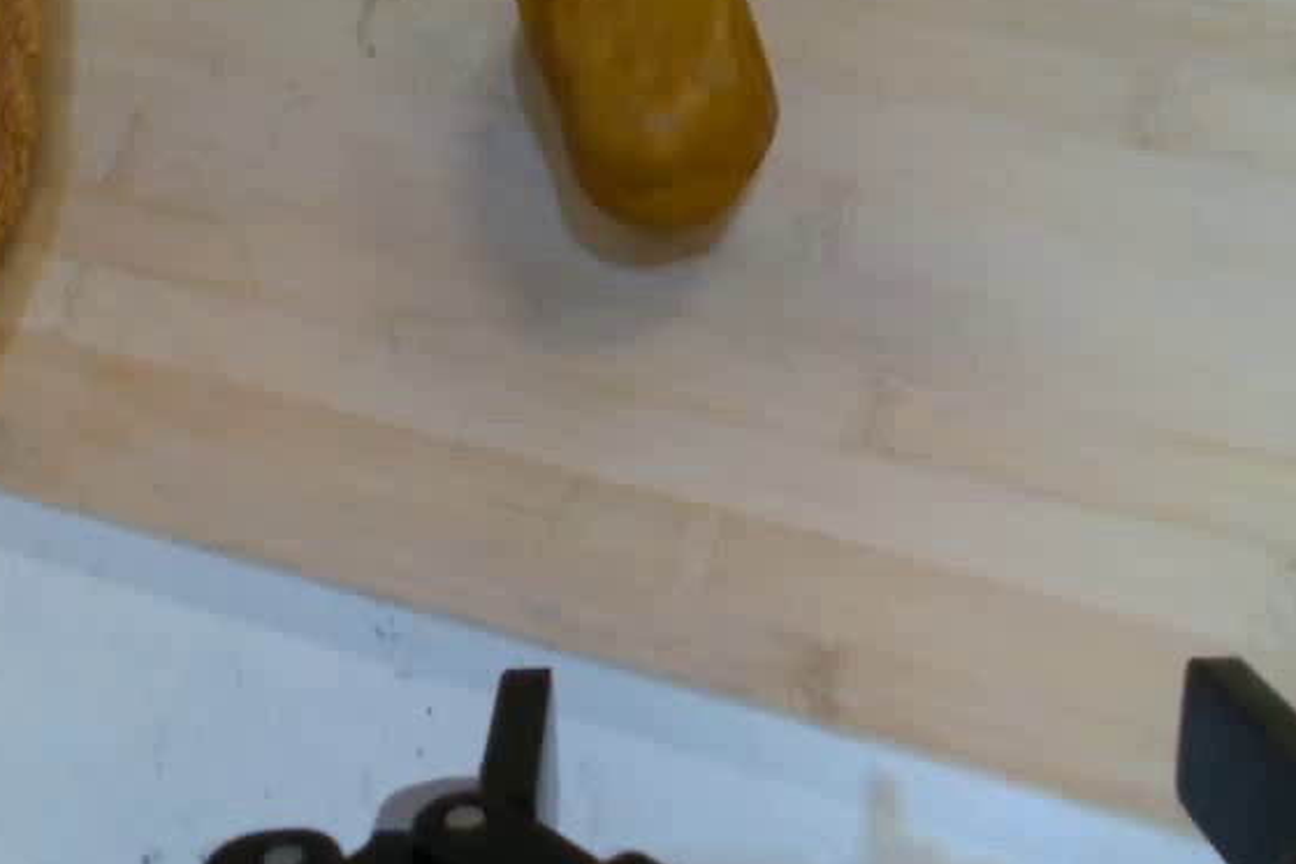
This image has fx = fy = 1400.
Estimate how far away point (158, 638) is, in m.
0.40
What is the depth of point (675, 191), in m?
0.35
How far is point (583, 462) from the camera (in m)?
0.39
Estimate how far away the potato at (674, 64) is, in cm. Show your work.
Physical size ≈ 5.6 cm
Edges: (545, 98), (760, 43)
Apparent size = √((760 − 545)² + (98 − 43)²) = 222 px
Depth = focal length × physical size ÷ apparent size = 1400 × 5.6 ÷ 222 = 35.3 cm
